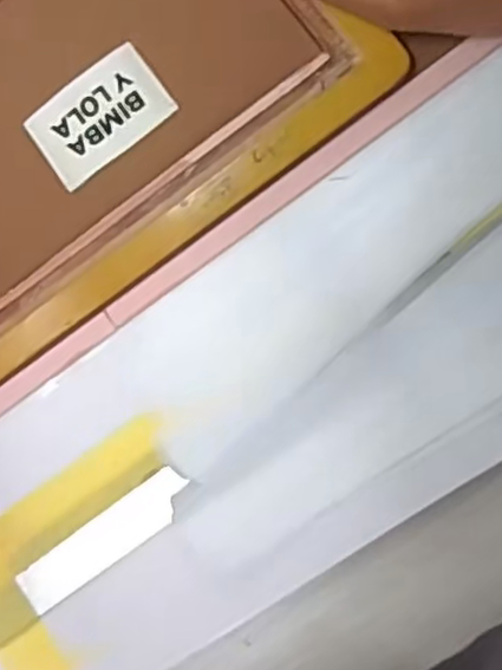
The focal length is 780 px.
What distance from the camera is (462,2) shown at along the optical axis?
0.28 m

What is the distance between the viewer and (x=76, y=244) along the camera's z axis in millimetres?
319

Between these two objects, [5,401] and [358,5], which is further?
[5,401]

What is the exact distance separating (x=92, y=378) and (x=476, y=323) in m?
0.15

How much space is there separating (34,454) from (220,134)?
0.15m

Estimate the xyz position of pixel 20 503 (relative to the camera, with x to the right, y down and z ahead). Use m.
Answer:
(-0.097, 0.070, 0.329)

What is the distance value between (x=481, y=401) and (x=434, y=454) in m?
0.03

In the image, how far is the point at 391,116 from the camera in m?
0.31

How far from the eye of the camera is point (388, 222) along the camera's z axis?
0.31 meters

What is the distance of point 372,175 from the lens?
31.0 cm

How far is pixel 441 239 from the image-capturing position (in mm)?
307

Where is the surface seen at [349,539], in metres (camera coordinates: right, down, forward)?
(0.037, 0.078, 0.317)

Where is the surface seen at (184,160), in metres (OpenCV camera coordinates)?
(-0.027, -0.072, 0.315)

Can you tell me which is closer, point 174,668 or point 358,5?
point 358,5

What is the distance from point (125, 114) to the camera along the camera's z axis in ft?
1.04

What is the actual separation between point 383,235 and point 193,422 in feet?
0.35

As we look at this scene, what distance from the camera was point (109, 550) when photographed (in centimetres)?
32.1

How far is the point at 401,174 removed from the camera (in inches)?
12.11

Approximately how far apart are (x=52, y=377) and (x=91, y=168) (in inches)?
3.52

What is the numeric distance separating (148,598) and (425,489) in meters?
0.12
